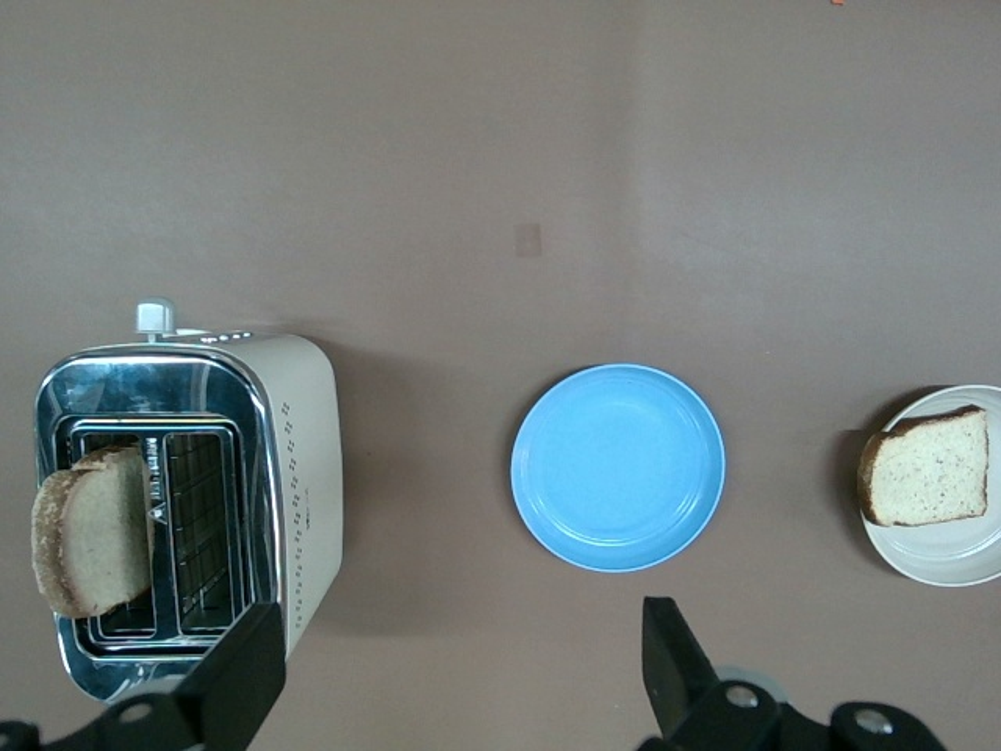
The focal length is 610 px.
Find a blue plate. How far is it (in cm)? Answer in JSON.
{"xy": [620, 460], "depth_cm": 57.3}
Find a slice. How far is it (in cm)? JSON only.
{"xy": [923, 470], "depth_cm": 55.3}
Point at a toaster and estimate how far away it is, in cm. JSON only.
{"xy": [227, 413], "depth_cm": 38.1}
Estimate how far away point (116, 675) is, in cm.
40.6
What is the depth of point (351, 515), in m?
0.580
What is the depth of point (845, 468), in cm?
58.6
